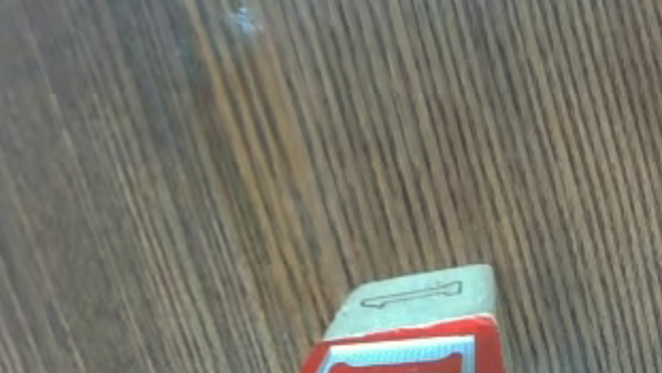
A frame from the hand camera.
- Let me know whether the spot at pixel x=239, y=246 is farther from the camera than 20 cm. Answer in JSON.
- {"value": false}
